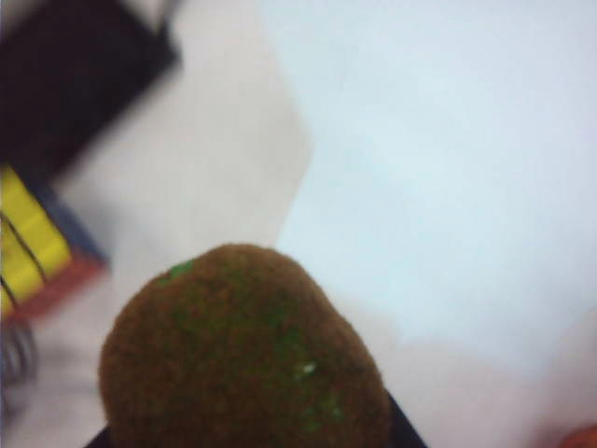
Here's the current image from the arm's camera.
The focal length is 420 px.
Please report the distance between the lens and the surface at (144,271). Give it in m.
About 0.291 metres.
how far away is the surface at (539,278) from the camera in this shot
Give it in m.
About 0.317 metres.
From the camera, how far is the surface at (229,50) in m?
About 0.318 metres.
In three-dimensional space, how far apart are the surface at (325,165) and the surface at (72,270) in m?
About 0.180 metres.
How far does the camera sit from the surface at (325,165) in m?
About 0.314 metres.
